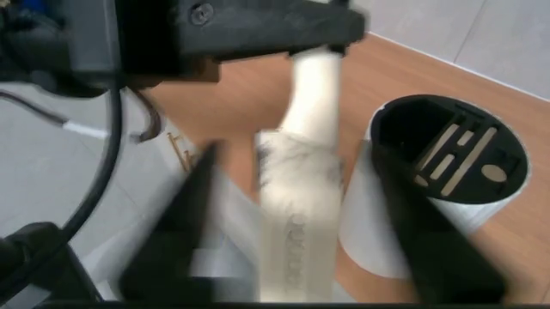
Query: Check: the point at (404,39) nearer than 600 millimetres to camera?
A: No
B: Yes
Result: A
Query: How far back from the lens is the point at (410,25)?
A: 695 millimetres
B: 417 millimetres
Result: A
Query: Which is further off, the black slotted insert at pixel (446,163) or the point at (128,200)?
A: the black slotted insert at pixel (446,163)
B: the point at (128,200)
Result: B
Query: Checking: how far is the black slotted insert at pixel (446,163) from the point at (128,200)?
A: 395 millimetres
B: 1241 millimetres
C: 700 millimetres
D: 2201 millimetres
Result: B
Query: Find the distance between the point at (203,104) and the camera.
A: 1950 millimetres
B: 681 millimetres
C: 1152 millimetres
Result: B
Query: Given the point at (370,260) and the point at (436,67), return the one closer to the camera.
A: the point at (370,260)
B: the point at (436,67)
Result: A
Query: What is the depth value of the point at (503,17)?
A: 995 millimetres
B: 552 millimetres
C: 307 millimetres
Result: B
